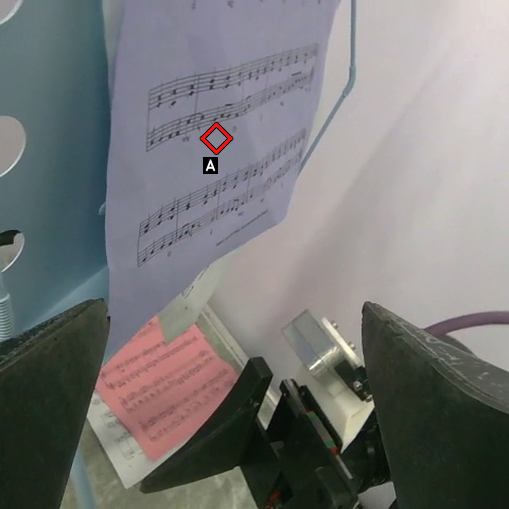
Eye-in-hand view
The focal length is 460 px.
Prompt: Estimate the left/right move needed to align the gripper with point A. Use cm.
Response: left by 0.9 centimeters

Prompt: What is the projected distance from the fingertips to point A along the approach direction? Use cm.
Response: 7.5 centimeters

